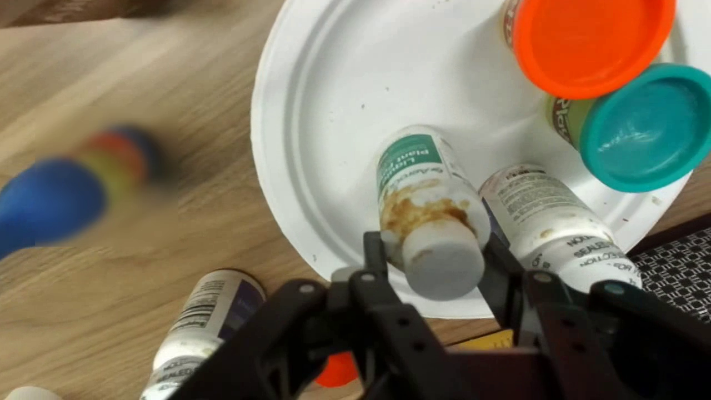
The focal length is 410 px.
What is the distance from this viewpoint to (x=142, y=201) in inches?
9.29

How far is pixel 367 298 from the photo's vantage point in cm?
11.4

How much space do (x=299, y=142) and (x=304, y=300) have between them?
0.340ft

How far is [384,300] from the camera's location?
0.364ft

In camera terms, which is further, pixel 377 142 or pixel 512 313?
pixel 377 142

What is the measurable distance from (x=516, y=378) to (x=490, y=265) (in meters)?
0.065

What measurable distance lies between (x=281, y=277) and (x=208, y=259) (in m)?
0.047

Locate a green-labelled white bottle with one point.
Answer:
(416, 183)

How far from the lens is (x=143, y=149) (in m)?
0.209

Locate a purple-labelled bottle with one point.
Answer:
[209, 316]

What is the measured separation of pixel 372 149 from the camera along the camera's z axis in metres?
0.217

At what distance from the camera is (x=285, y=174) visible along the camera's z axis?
20.3cm

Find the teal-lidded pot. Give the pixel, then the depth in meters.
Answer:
(647, 131), 0.163 meters

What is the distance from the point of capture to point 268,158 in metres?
0.199

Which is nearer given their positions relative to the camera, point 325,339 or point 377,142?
point 325,339

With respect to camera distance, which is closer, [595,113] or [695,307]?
[595,113]

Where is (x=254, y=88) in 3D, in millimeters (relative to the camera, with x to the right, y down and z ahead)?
(-52, -58, 206)

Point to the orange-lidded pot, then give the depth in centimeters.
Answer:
(595, 44), 14.4 centimeters

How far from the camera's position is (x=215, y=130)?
0.216m

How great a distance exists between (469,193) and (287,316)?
0.083 meters

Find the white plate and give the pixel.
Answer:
(333, 111)

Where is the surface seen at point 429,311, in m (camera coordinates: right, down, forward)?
(0.044, 0.067, 0.251)
